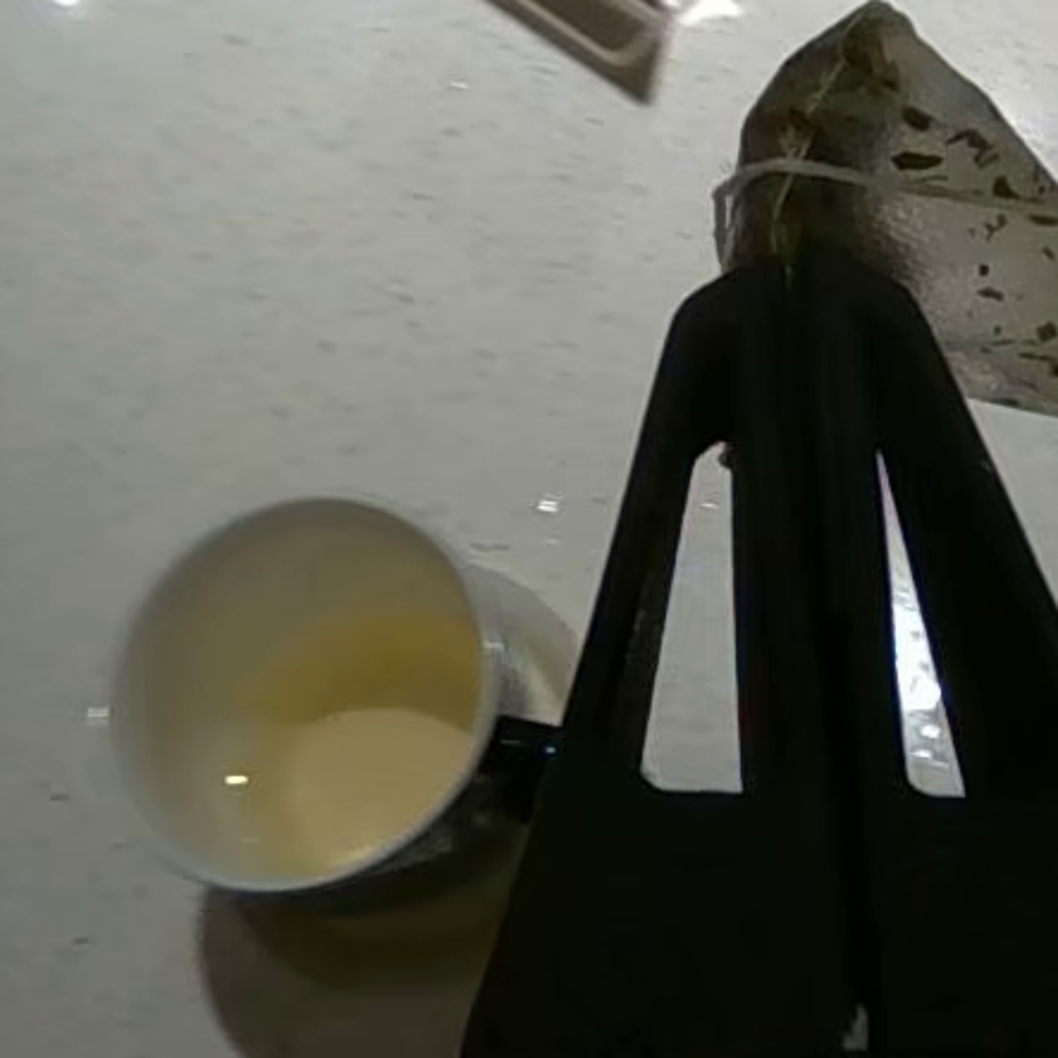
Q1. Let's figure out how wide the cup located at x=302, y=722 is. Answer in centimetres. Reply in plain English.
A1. It's about 8.4 cm across.

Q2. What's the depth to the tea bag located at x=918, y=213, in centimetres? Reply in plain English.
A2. Around 14.2 cm.

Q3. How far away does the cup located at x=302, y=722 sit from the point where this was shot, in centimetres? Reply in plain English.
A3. Around 36.8 cm.

